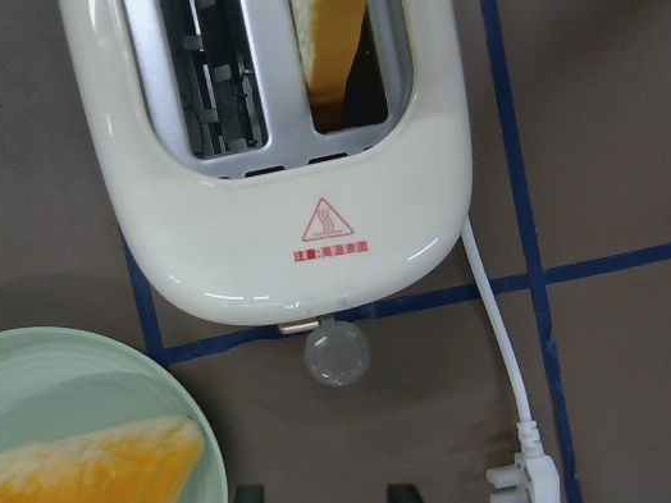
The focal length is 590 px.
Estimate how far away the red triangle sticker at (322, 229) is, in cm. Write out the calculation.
Physical size: about 1.3 cm
Edges: (313, 239), (339, 213)
Size in pixels = sqrt((339 - 313)^2 + (239 - 213)^2) = 37 px
Distance = focal length * physical size / size in pixels = 590 * 1.3 / 37 = 20.7 cm
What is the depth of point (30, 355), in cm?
34.0
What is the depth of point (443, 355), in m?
0.36
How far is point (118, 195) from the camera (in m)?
0.20
